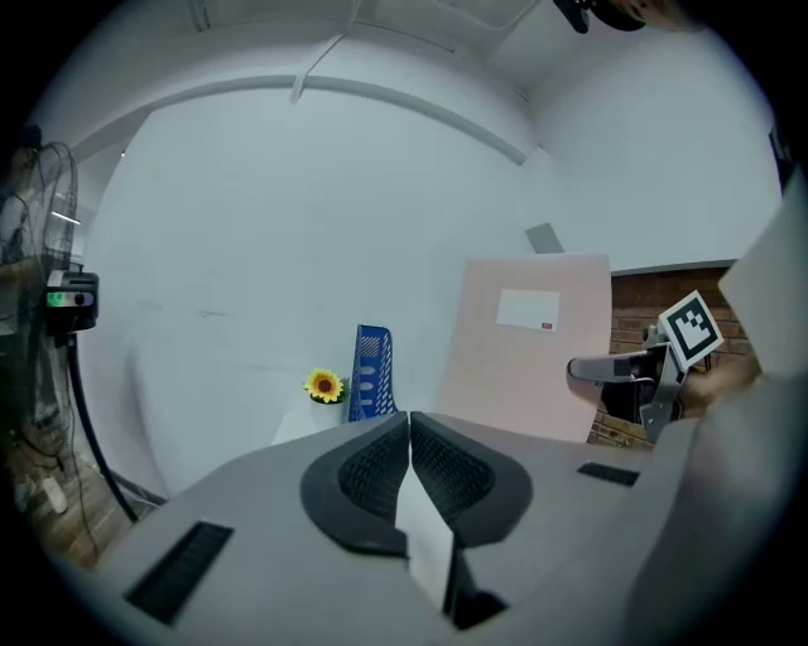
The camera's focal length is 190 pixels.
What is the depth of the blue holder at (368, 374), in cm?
57.5
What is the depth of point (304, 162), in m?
0.511
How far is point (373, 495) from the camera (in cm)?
6.9
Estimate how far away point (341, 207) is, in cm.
56.3
